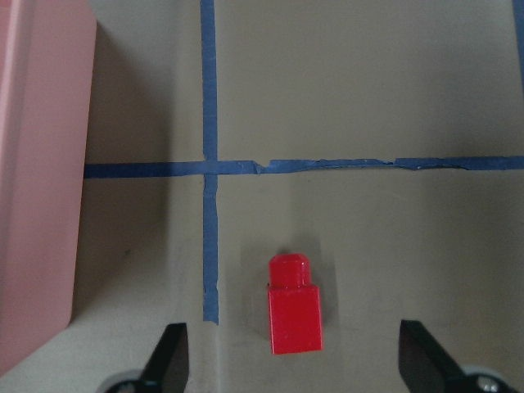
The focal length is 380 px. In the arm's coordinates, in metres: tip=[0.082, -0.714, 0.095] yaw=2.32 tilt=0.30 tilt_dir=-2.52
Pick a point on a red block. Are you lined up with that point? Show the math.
Red block: at (295, 319)
Spot straight below the gripper: (279, 313)
Error right in the image ≈ 0.009 m
Error up in the image ≈ -0.003 m
Image right, in the arm's axes = (cos(yaw), sin(yaw)) = (cos(2.32), sin(2.32)) = (-0.681, 0.732)
Image up, in the arm's axes = (-sin(yaw), cos(yaw)) = (-0.732, -0.681)
Move = error right * image right + error up * image up = 0.009 * (-0.681, 0.732) + (-0.003) * (-0.732, -0.681) = (-0.004, 0.009) m
New position = tip + move = (0.082, -0.714) + (-0.004, 0.009) = (0.078, -0.705) m
Length of the move = sqrt((-0.004)^2 + 0.009^2) = 0.010 m
Lined up (within 0.02 m)? 0.010 < 0.02, so yes
